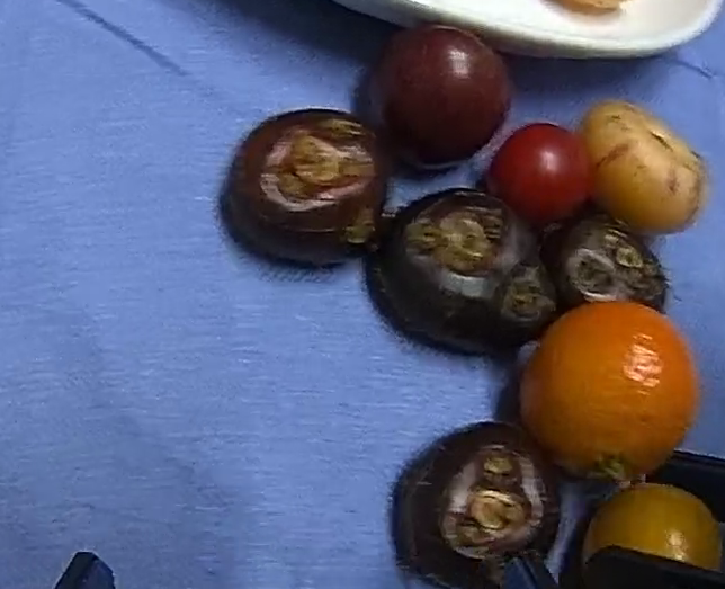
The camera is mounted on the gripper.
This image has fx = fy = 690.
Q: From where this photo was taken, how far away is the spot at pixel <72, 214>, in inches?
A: 6.6 in.
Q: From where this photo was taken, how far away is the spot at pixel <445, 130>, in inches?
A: 7.0 in.
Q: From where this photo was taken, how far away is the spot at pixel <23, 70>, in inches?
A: 7.0 in.
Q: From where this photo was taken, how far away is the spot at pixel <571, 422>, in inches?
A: 6.1 in.
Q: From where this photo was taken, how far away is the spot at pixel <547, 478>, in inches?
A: 6.2 in.
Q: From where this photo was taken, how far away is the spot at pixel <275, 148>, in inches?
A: 6.6 in.
